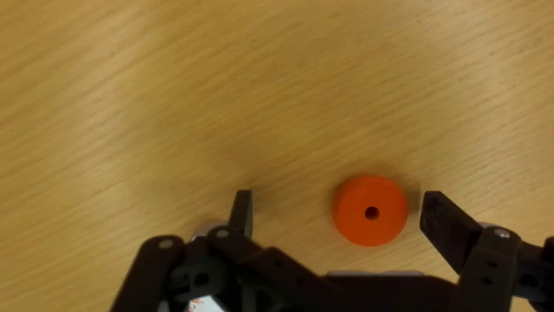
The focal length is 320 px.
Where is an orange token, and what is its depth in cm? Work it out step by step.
Position in the image: (370, 205)
Opposite edges: (333, 210), (407, 210)
Span in the image = 407 − 333 = 74 px
Real span ≈ 3.6 cm
Depth = focal length × real span ÷ span in the image = 320 × 3.6 ÷ 74 = 15.6 cm
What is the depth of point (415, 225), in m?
0.168
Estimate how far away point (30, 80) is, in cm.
14.8
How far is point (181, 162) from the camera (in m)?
0.158
